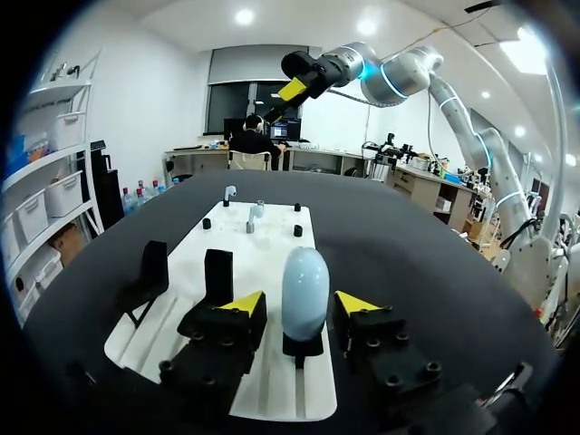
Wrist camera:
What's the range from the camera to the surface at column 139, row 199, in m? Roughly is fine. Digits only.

1.2

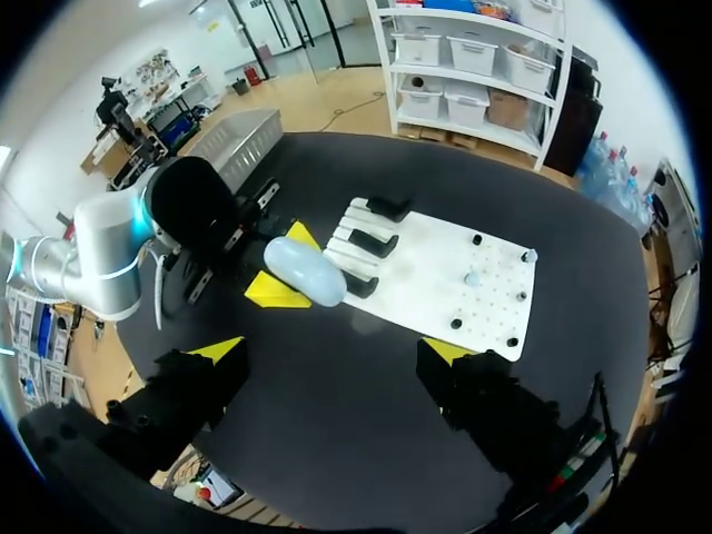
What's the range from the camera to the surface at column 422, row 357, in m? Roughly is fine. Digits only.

0.1

